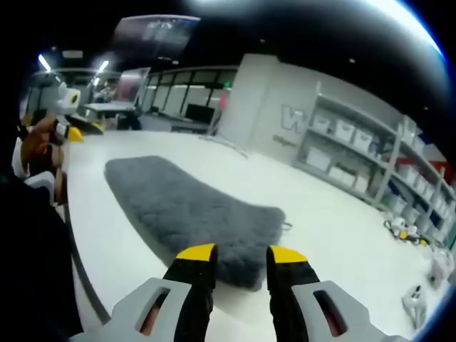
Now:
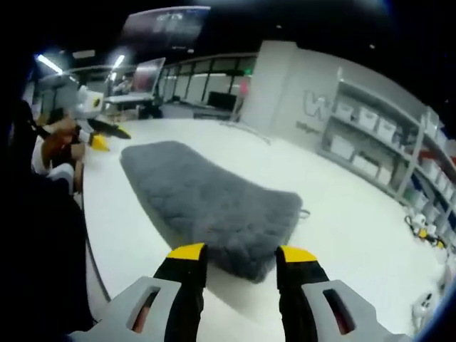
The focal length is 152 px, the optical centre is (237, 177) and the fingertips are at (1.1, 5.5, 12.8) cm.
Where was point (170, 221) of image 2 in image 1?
[165, 238]
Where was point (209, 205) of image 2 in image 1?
[199, 221]
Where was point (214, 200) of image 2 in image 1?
[203, 216]
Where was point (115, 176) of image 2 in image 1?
[100, 189]
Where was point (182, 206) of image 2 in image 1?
[174, 222]
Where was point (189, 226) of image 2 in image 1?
[185, 243]
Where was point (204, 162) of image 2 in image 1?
[188, 177]
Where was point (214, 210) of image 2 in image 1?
[204, 226]
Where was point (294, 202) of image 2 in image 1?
[278, 216]
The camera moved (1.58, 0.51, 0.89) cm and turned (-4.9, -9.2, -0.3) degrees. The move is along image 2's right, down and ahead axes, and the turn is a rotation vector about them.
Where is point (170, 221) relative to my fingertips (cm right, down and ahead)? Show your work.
Match in image 1: (165, 238)
Lens distortion: too large to triangulate
Depth ≈ 15.0 cm
Right of the camera ≈ -7.3 cm
Down from the camera ≈ 4.9 cm
From the fingertips = (right, down, depth) - fingertips = (-7.3, 4.9, 15.0) - (1.1, 5.5, 12.8) = (-8.4, -0.6, 2.2) cm
Between the fingers? no
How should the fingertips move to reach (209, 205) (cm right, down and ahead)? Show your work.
Match in image 1: (199, 221)
Lens distortion: small
Corrected for the turn = (199, 221) rotated by (4.9, 9.2, 0.3) degrees = (224, 206)
Disparity in x = 224 - 209 = 15 px
Pixels from centre = 224 - 237 = -13 px
Depth = (focal length * move right - pixels from centre * move ahead) / disparity = (152 * 1.58 - (-13) * 0.89) / 15 = (240.16 - (-11.57)) / 15 = 251.73 / 15 = 16.8 cm
Right of the camera = (x - centre x) * depth / focal length = (209 - 237) * 16.8 / 152 = -3.1 cm
Down from the camera = (y - centre y) * depth / focal length = (205 - 177) * 16.8 / 152 = 3.1 cm
From the fingertips = (right, down, depth) - fingertips = (-3.1, 3.1, 16.8) - (1.1, 5.5, 12.8) = (-4.2, -2.4, 4.0) cm
Between the fingers? no
